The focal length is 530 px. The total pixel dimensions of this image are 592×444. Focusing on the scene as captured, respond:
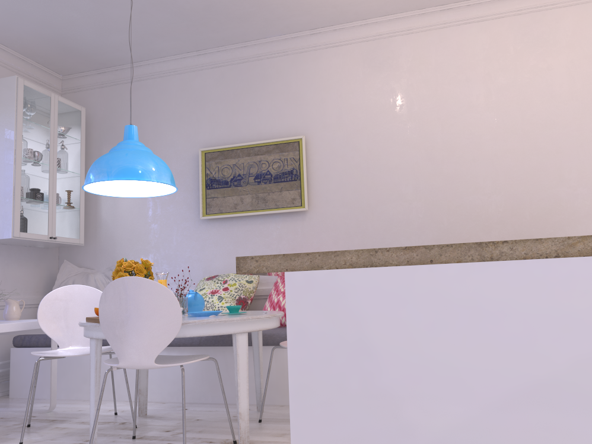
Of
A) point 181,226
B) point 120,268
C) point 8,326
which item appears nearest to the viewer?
point 120,268

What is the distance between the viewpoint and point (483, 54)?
4081 millimetres

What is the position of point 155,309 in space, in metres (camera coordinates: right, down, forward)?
(-0.63, 0.39, 2.36)

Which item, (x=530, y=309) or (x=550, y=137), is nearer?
(x=530, y=309)

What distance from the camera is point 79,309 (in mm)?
3395

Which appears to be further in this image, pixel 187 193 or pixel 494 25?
pixel 187 193

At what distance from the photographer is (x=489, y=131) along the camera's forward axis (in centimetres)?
400

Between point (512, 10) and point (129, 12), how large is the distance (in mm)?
2950

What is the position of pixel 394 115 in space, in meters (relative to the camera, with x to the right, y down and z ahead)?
(0.80, -0.86, 4.24)

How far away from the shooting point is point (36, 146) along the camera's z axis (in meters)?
4.36

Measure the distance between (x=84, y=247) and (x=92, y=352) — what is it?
2549mm

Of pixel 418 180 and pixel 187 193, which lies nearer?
pixel 418 180

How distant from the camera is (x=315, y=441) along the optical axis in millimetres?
1246

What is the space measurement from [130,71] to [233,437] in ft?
12.1

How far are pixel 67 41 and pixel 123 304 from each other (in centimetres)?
308

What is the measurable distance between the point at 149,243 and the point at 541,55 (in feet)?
11.7

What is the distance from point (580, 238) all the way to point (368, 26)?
3.63m

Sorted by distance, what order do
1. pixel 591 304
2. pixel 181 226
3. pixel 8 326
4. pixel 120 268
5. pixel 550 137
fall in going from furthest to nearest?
pixel 181 226
pixel 550 137
pixel 8 326
pixel 120 268
pixel 591 304

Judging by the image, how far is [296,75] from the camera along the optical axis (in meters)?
4.53

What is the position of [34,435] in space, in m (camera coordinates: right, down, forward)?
(-1.46, 1.20, 2.94)

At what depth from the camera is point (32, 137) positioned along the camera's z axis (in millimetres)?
4328

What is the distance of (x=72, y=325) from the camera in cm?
336

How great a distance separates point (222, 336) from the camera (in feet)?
11.8
